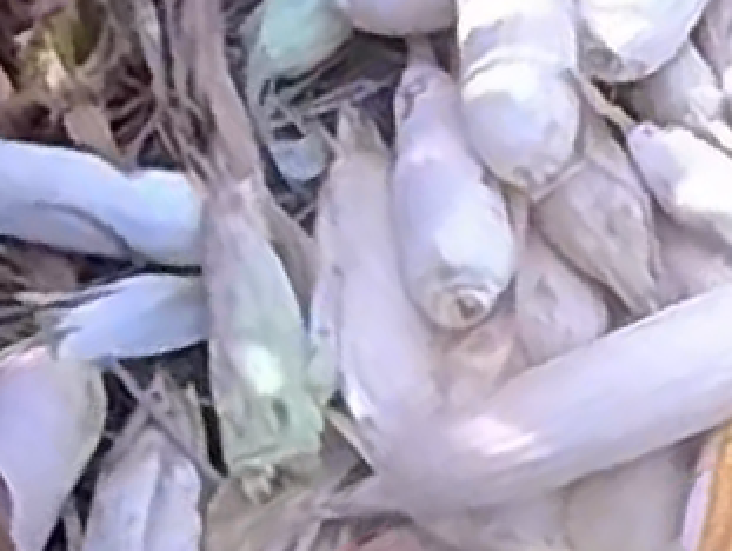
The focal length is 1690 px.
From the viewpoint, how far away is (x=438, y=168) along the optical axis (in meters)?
0.898

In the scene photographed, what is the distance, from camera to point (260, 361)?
33.30 inches

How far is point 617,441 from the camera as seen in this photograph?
2.633 ft

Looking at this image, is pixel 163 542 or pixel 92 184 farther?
pixel 92 184

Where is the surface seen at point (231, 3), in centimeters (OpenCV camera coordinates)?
(-8.4, -16.9, 106.5)

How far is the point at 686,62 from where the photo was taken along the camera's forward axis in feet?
3.055

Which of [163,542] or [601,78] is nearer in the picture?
[163,542]

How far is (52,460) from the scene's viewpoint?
2.771 ft

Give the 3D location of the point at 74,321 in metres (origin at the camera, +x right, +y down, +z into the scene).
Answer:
(-0.149, 0.024, 0.863)

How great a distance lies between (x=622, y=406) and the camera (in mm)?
802

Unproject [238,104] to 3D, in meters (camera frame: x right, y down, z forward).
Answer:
(-0.072, -0.097, 0.968)

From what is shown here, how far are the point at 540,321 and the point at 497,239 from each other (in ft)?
0.164

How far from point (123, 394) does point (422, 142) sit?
0.687 ft

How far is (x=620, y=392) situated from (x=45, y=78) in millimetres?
392

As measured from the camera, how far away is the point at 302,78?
0.994 m

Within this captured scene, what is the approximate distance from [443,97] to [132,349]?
0.220m

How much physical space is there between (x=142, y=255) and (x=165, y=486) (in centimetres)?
13.7

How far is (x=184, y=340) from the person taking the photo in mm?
898

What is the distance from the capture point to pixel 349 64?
1.027 metres

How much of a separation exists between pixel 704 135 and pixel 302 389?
0.258 metres
